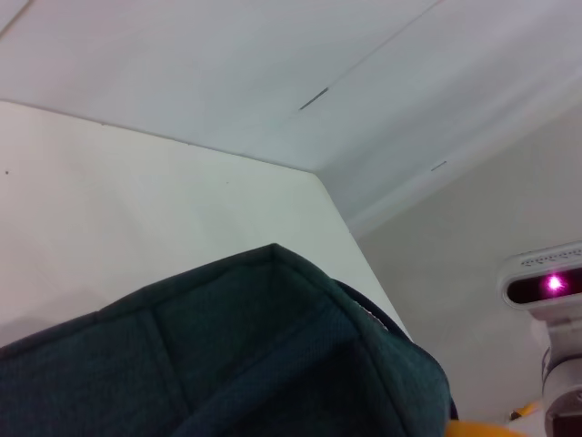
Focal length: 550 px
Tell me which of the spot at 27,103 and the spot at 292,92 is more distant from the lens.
the spot at 292,92
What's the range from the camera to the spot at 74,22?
38.7 cm
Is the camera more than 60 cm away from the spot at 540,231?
yes
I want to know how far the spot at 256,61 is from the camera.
53.5 cm
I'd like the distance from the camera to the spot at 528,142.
133.2 cm
